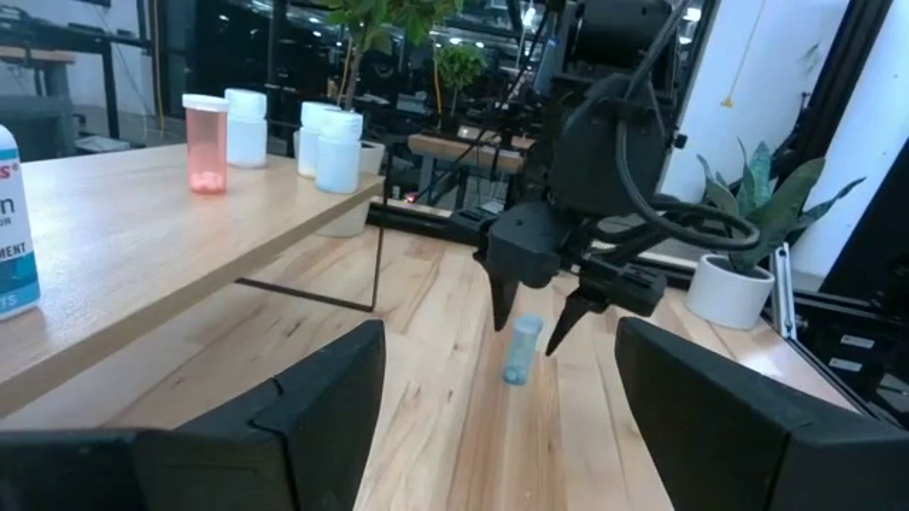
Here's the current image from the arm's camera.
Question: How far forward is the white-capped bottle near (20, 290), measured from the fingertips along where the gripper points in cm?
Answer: 3.9 cm more.

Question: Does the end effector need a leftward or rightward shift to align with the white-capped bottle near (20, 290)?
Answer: Left for the white-capped bottle near (20, 290).

